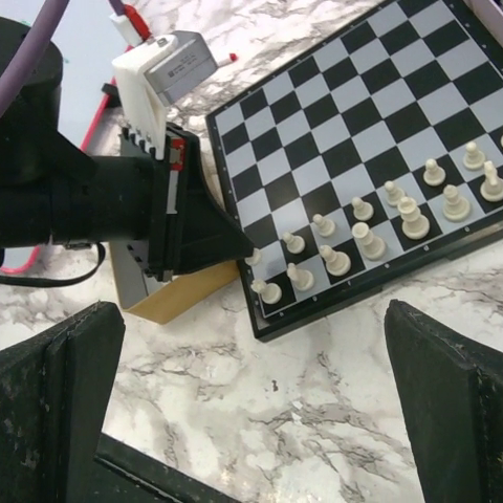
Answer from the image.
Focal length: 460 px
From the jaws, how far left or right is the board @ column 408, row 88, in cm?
Just about 13.0 cm to the right.

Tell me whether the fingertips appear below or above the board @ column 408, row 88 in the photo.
In the photo, the fingertips are below the board @ column 408, row 88.

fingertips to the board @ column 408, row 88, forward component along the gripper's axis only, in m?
0.289 m.

